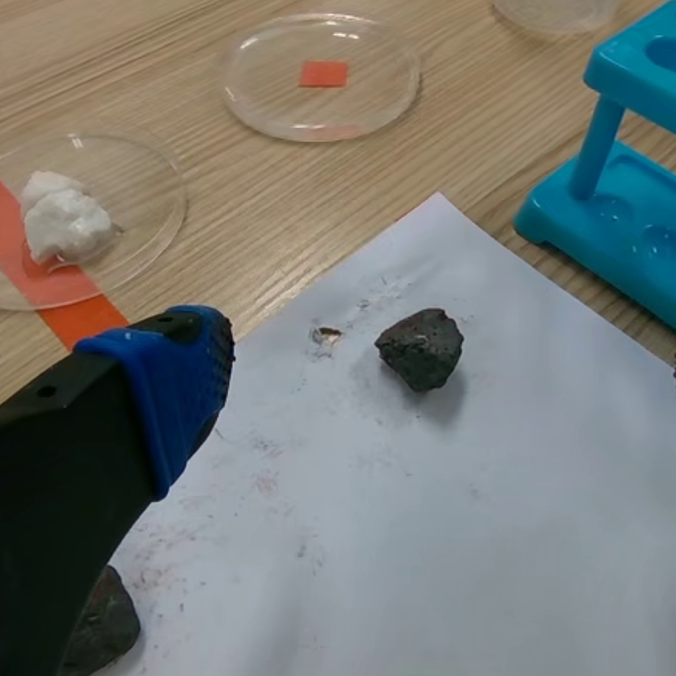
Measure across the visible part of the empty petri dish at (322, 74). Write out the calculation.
Real span ≈ 9.1 cm
Edges: (220, 77), (419, 77)
Span in pixels = 419 − 220 = 199 px
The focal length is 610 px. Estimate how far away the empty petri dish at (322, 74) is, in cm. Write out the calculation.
Depth = focal length × real span / span in pixels = 610 × 9.1 / 199 = 27.9 cm
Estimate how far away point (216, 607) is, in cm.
15.3
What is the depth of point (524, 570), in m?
0.161
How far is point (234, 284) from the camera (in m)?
0.212
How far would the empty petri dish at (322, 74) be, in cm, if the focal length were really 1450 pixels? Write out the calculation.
Depth = focal length × real span / span in pixels = 1450 × 9.1 / 199 = 66.3 cm
